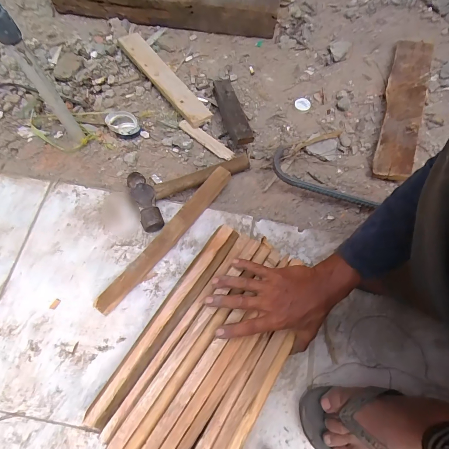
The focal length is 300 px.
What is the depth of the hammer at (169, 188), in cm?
58.9
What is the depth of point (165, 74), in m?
0.710
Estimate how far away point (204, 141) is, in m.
0.667
